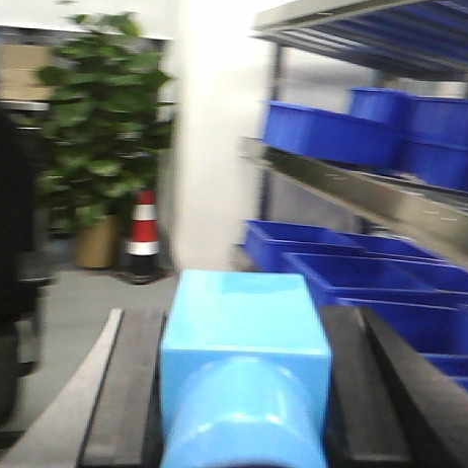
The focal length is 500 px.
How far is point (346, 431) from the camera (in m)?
0.079
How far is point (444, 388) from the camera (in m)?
0.082
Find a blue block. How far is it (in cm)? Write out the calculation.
Position in the image: (243, 340)
Edge pixels: (160, 368), (329, 368)
Size in pixels = 329 - 160 = 169 px
Real size ≈ 3.0 cm
Depth = focal length · real size / size in pixels = 500 · 3.0 / 169 = 8.9 cm
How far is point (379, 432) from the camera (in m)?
0.080
